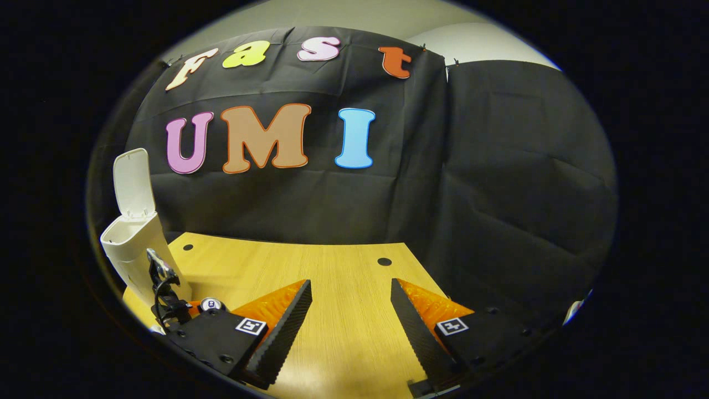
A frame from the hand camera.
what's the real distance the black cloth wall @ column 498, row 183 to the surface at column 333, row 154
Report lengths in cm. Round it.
67 cm
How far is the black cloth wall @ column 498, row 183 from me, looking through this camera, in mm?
533 mm
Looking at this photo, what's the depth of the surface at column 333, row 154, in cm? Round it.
64 cm
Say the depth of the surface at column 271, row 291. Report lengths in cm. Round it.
47 cm
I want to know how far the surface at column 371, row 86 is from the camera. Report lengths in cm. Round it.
55 cm
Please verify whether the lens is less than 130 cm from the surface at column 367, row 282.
yes
